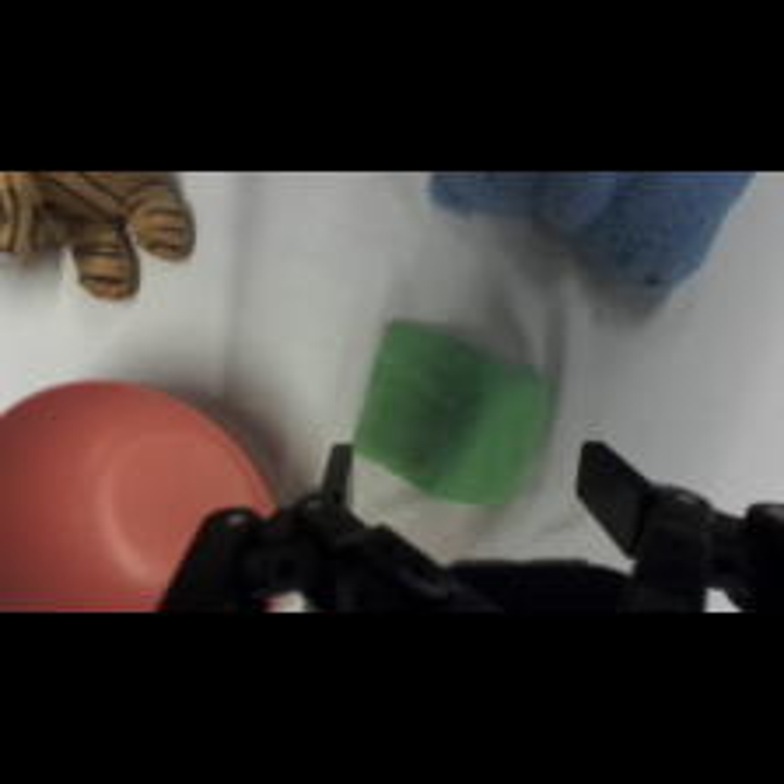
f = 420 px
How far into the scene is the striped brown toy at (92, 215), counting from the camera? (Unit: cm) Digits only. 23.3
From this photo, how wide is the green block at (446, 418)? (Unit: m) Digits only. 0.089
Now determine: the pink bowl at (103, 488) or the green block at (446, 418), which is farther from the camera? pink bowl
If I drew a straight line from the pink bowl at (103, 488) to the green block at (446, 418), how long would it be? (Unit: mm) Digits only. 223
